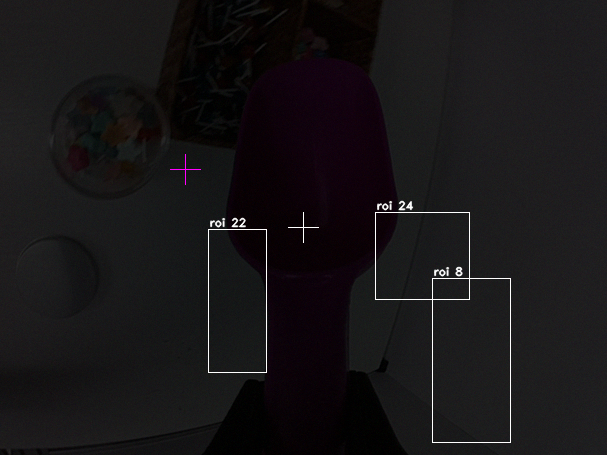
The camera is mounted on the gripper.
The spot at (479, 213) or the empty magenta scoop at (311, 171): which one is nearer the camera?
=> The empty magenta scoop at (311, 171).
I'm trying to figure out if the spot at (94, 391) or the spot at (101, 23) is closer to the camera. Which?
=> The spot at (101, 23).
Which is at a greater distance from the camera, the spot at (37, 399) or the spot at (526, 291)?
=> The spot at (526, 291).
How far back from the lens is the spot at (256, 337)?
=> Around 0.42 meters.
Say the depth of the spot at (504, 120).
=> Around 0.44 meters.
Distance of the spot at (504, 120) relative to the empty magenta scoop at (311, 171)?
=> Around 0.47 meters.
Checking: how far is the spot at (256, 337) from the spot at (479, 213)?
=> Around 0.40 meters.
